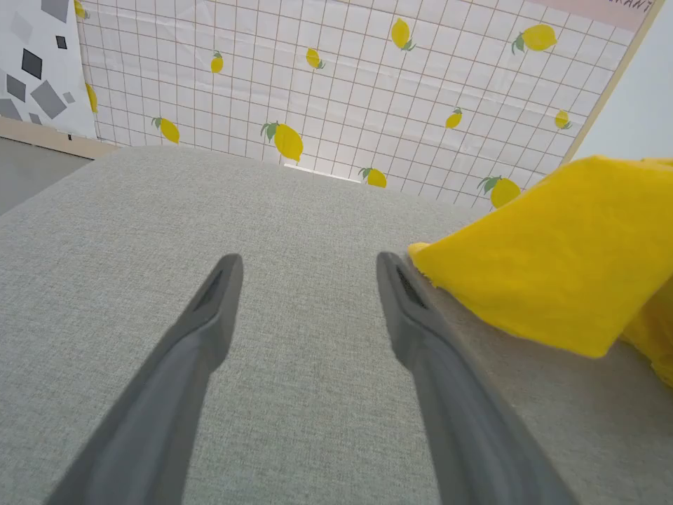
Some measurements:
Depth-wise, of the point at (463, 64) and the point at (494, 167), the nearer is the point at (463, 64).
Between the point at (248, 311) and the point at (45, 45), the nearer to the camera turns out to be the point at (248, 311).
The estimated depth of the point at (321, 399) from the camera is 19.2cm.
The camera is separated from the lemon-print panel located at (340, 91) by 81.7cm.
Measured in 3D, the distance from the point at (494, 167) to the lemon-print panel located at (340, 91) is 42.9cm.
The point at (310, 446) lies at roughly 17.3cm from the camera.
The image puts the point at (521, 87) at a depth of 79.0cm.
